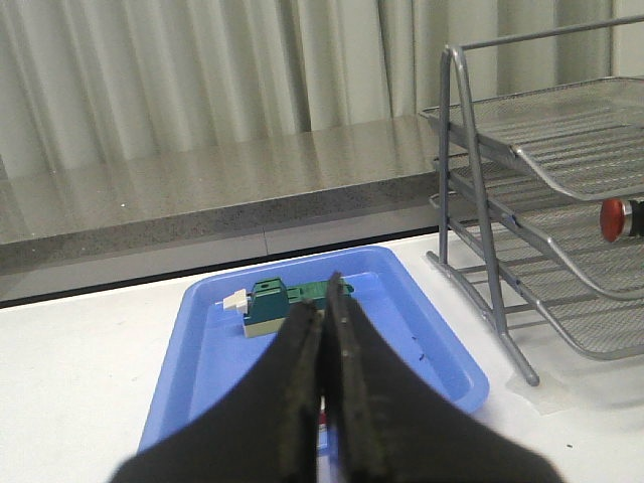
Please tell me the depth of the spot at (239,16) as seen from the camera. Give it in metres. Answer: 1.263 metres
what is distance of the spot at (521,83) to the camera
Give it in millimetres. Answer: 1392 millimetres
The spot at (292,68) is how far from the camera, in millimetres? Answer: 1306 millimetres
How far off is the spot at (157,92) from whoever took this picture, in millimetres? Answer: 1300 millimetres
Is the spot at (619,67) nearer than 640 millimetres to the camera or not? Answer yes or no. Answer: No
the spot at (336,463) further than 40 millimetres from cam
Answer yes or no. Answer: Yes
